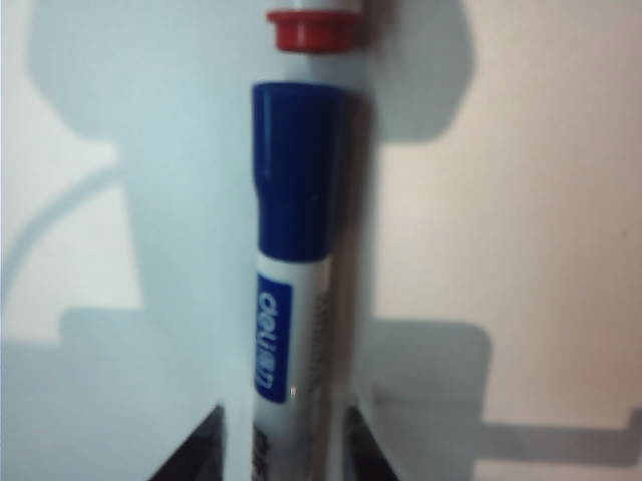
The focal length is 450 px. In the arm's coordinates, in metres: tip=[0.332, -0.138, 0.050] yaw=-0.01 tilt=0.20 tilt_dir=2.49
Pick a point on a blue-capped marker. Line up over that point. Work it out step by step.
Blue-capped marker: at (297, 115)
Where the gripper would land: (290, 409)
Error right in the picture ≈ 0.001 m
Error up in the picture ≈ 0.062 m
Picture right, in the arm's axes = (cos(yaw), sin(yaw)) = (cos(-0.01), sin(-0.01)) = (1.000, -0.010)
Picture up, in the arm's axes = (-sin(yaw), cos(yaw)) = (0.010, 1.000)
Move = error right * picture right + error up * picture up = 0.001 * (1.000, -0.010) + 0.062 * (0.010, 1.000) = (0.002, 0.062) m
Target = tip + move = (0.332, -0.138) + (0.002, 0.062) = (0.334, -0.076) m
Distance to move = sqrt(0.002^2 + 0.062^2) = 0.062 m
Lined up before moving (within 0.02 m)? 0.062 >= 0.02, so no
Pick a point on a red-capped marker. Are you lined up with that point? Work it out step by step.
Red-capped marker: at (311, 25)
Where the gripper would land: (290, 409)
Error right in the picture ≈ 0.003 m
Error up in the picture ≈ 0.075 m
Picture right, in the arm's axes = (cos(yaw), sin(yaw)) = (cos(-0.01), sin(-0.01)) = (1.000, -0.010)
Picture up, in the arm's axes = (-sin(yaw), cos(yaw)) = (0.010, 1.000)
Move = error right * picture right + error up * picture up = 0.003 * (1.000, -0.010) + 0.075 * (0.010, 1.000) = (0.004, 0.075) m
Target = tip + move = (0.332, -0.138) + (0.004, 0.075) = (0.336, -0.063) m
Distance to move = sqrt(0.004^2 + 0.075^2) = 0.075 m
Lined up (within 0.02 m)? 0.075 >= 0.02, so no
